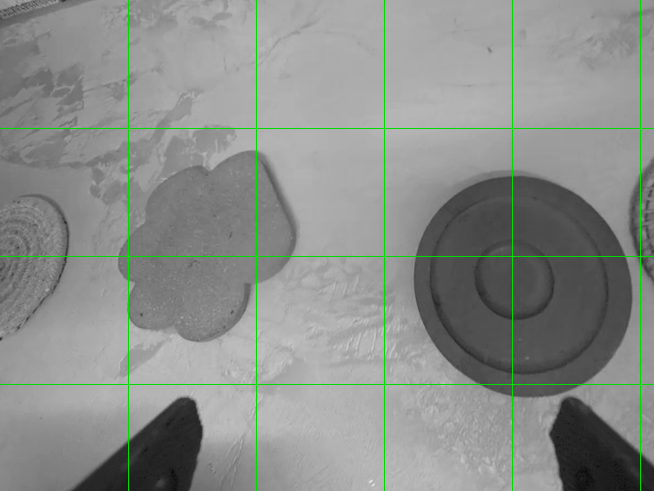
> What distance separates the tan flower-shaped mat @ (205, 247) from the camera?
26.5 cm
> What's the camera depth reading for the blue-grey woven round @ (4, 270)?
32.0 cm
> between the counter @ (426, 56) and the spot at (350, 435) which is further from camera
the counter @ (426, 56)
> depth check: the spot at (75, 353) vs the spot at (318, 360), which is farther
the spot at (75, 353)
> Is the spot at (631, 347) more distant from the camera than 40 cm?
no
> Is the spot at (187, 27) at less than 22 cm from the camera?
no
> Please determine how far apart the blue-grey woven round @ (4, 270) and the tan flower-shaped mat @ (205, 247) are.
17.0 cm
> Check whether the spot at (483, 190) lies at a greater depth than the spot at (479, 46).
no
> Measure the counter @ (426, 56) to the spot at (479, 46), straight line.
3.7 cm
